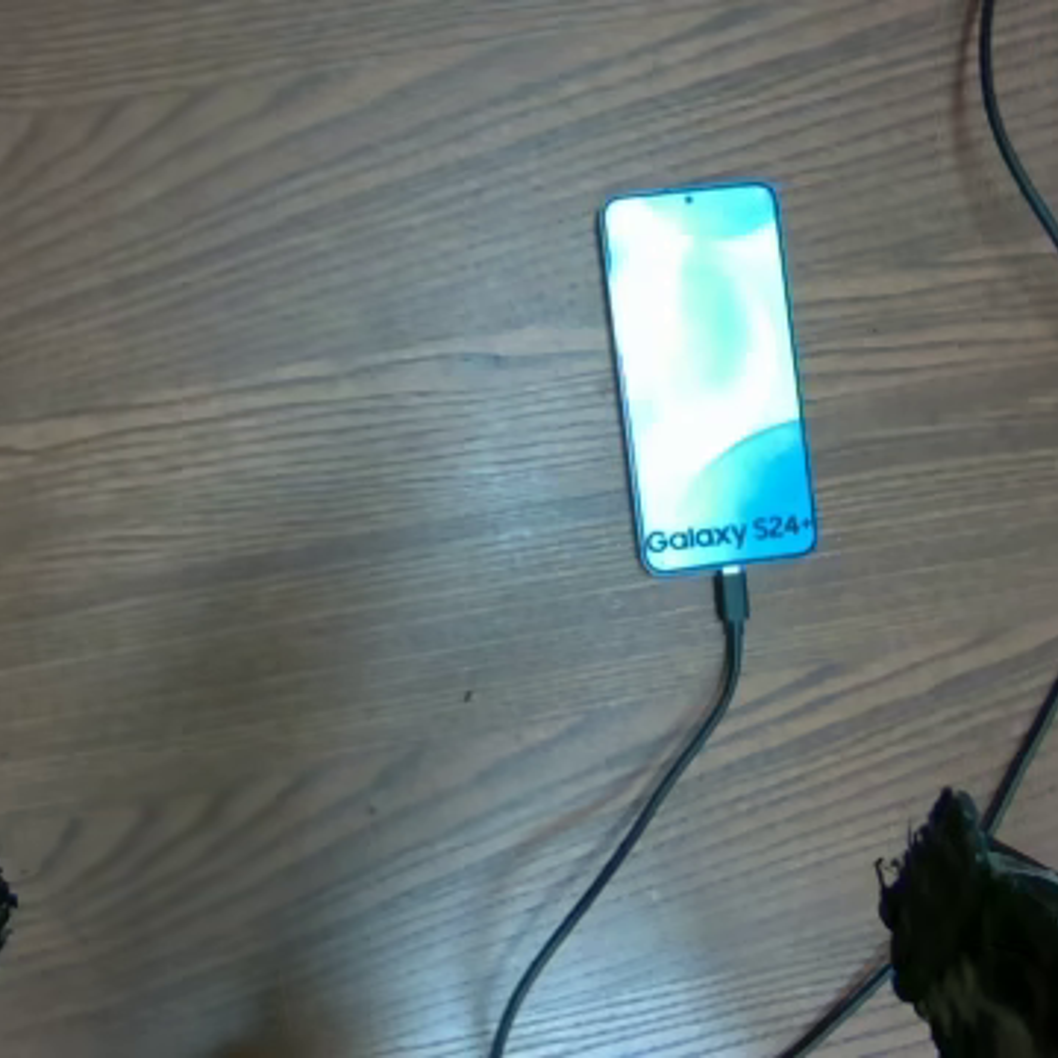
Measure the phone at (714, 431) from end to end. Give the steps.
Actual size ≈ 15.8 cm
Edge pixels: (686, 190), (730, 566)
Size in pixels = √((730 − 686)² + (566 − 190)²) = 379 px
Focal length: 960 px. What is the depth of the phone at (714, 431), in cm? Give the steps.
Distance from the camera = focal length × actual size ÷ size in pixels = 960 × 15.8 ÷ 379 = 40.0 cm
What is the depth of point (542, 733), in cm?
40.0
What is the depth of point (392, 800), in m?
0.396
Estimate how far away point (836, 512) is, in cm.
40.9
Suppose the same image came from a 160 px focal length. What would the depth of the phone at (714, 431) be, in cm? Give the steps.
Distance from the camera = focal length × actual size ÷ size in pixels = 160 × 15.8 ÷ 379 = 6.7 cm
